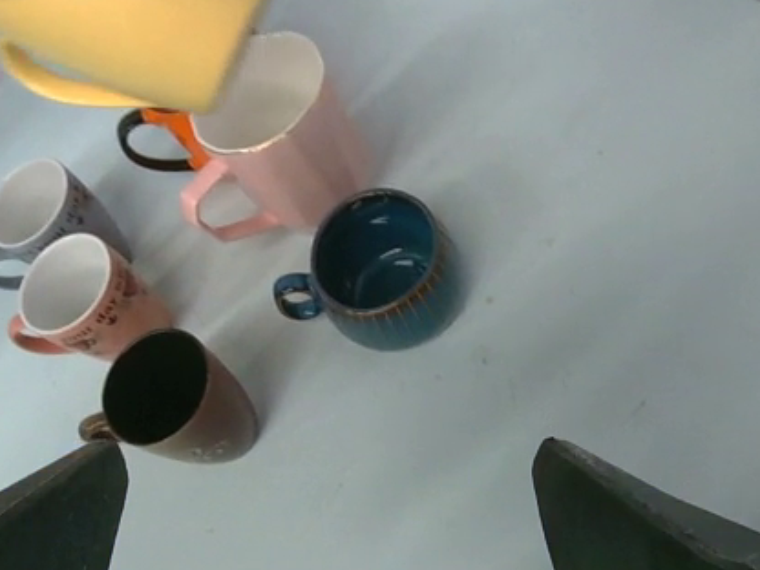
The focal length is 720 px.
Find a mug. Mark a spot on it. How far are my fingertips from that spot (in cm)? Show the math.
Where the fingertips would meet: pixel (327, 456), depth ~ 14.9 cm
Mug: pixel (384, 278), depth ~ 45.1 cm
Forward = object depth - fingertip depth = 45.1 - 14.9 = 30.2 cm
Right of the fingertips ~ 3.3 cm
Down from the fingertips ~ -7.8 cm
Distance = sqrt(forward**2 + right**2 + down**2) = sqrt(30.2**2 + 3.3**2 + (-7.8)**2) = 31.4 cm
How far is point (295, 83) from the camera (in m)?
0.430
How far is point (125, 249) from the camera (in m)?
0.535
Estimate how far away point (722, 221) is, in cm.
39.2
